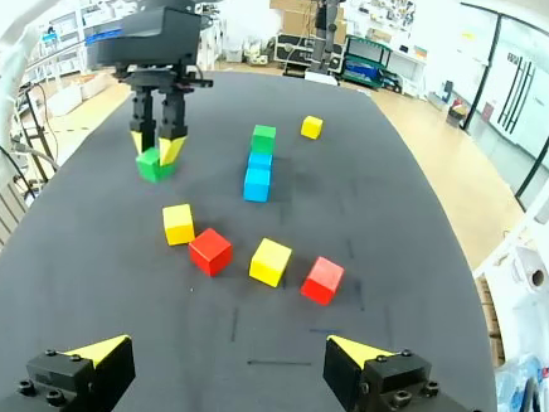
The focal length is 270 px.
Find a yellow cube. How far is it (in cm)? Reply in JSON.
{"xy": [271, 258], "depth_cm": 24.7}
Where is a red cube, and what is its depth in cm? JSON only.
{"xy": [321, 284], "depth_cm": 23.3}
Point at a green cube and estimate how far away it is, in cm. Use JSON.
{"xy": [150, 168], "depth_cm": 29.2}
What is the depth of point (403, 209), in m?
0.35
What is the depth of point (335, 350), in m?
0.10
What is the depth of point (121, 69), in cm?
21.1
